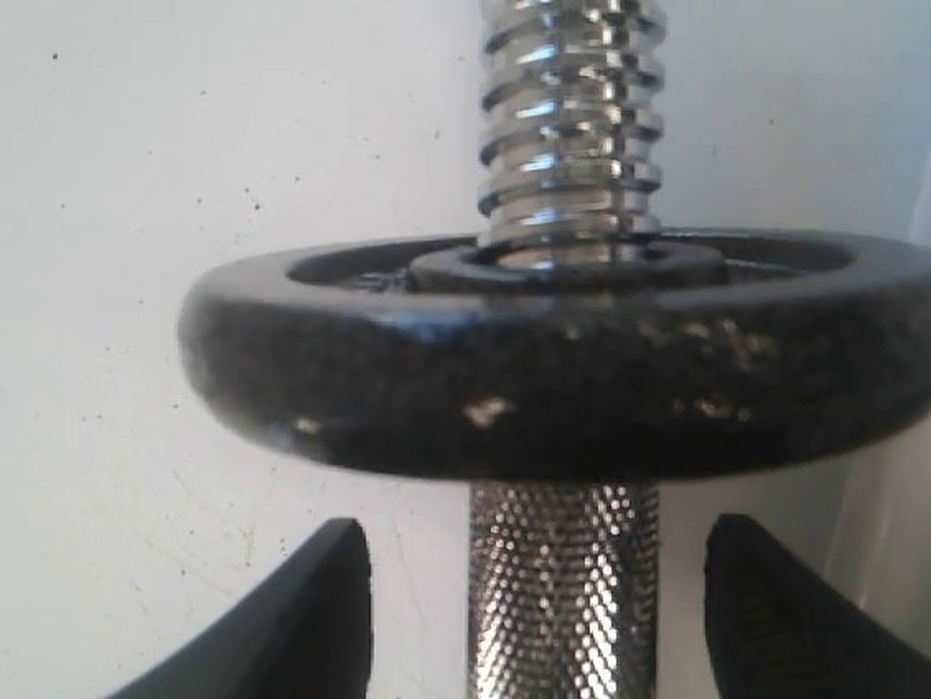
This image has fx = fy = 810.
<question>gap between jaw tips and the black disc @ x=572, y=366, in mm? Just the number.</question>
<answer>69</answer>
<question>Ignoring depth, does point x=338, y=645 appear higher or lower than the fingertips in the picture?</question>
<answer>lower</answer>
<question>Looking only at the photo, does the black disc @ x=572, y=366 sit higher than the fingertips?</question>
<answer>yes</answer>
